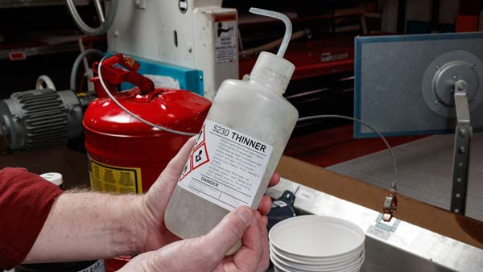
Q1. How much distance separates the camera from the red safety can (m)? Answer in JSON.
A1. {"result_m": 1.78}

